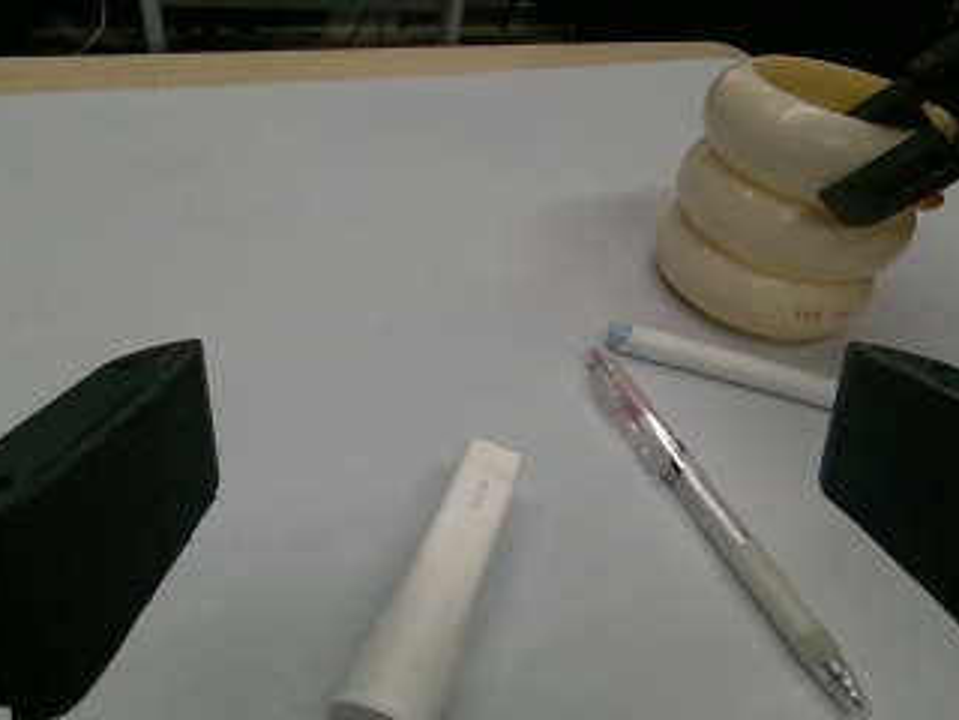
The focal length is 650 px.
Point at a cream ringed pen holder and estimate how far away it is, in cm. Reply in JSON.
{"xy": [759, 259], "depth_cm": 26.4}
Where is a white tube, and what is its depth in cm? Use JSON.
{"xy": [409, 661], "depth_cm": 15.1}
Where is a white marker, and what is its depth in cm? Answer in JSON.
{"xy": [633, 340], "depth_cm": 27.2}
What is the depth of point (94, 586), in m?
0.063
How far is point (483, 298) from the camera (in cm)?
28.9
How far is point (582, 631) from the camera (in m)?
0.187
